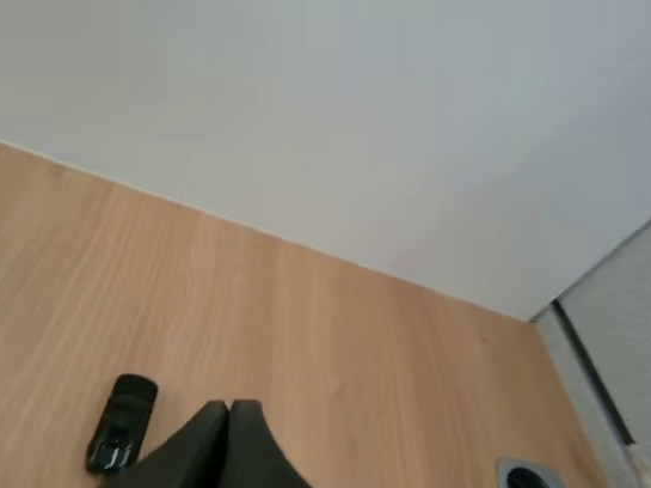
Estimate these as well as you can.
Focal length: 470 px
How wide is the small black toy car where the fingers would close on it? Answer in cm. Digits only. 2.8
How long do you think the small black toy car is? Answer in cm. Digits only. 6.2
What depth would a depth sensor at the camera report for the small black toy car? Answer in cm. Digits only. 26.8
